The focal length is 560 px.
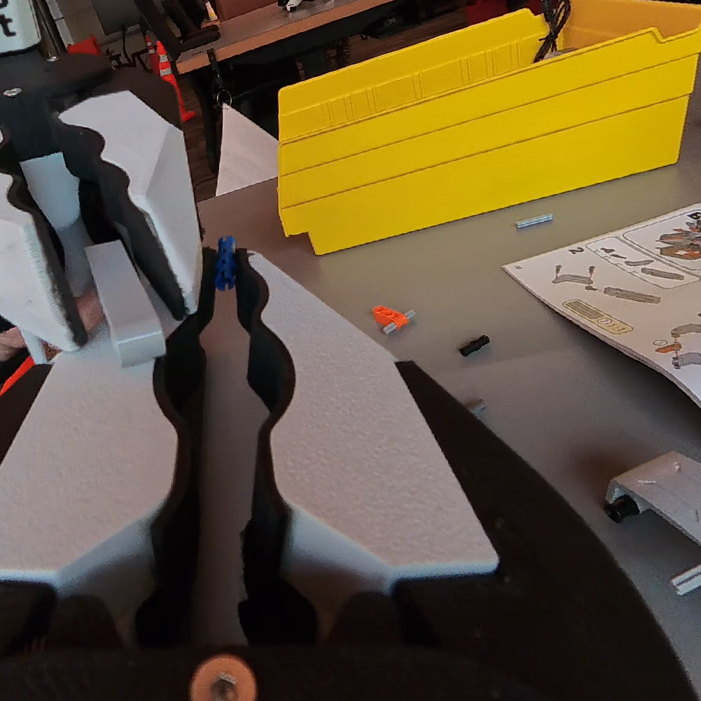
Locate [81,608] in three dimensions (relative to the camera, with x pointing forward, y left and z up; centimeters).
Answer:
(5.7, 2.9, -2.7)

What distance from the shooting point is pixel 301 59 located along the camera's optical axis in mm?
1548

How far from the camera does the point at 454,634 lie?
0.211 ft

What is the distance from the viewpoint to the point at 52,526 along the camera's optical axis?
0.212ft

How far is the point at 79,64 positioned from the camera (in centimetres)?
17.4

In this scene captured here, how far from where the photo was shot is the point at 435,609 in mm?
66

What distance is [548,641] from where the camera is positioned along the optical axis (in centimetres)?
6.6

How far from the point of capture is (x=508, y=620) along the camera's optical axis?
6.7cm

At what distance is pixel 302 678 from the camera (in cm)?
5.4

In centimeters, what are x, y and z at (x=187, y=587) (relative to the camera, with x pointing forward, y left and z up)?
(23.2, 7.1, -9.6)

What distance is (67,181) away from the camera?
0.167m
